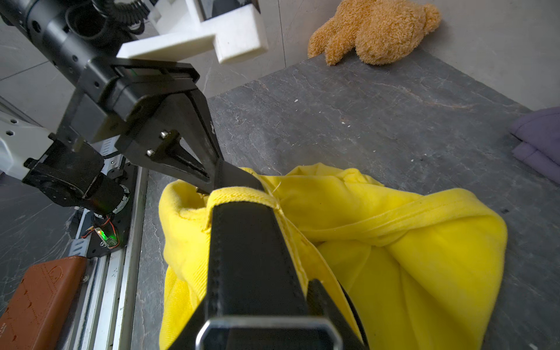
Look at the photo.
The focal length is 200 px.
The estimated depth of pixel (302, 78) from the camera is 50.8 cm.
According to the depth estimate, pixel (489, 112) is 34.0 cm from the camera.
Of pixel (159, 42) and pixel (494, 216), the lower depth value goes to pixel (159, 42).
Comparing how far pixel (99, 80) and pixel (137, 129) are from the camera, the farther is pixel (137, 129).
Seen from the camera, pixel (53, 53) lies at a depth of 12.1 cm.
